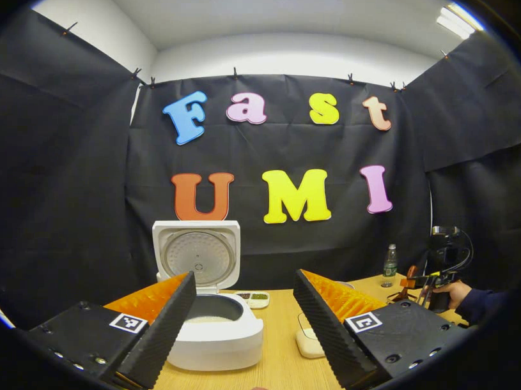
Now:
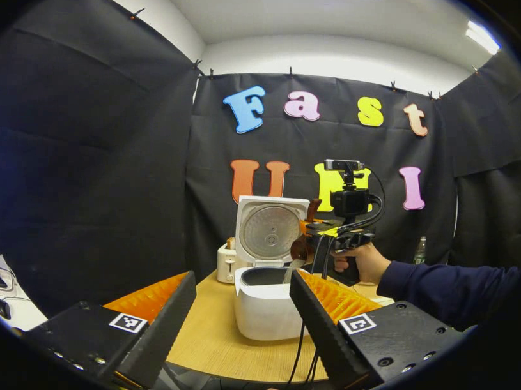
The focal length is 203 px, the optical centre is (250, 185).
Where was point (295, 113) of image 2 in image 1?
[238, 117]
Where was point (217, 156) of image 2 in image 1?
[157, 171]
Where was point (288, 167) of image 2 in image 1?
[233, 178]
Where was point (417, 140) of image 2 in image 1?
[379, 136]
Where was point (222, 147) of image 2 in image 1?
[163, 161]
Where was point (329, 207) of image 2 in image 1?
[281, 218]
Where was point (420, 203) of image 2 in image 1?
[387, 205]
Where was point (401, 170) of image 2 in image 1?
[362, 170]
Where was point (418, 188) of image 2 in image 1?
[383, 188]
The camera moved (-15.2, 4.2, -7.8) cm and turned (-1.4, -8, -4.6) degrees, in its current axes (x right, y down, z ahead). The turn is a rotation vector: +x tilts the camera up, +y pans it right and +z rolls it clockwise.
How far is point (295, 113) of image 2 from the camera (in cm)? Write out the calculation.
Match in image 1: (238, 117)
Lens distortion: too large to triangulate
Depth ≈ 113.8 cm
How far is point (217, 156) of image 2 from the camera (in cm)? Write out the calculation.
Match in image 1: (157, 171)
Lens distortion: too large to triangulate
Depth ≈ 113.1 cm
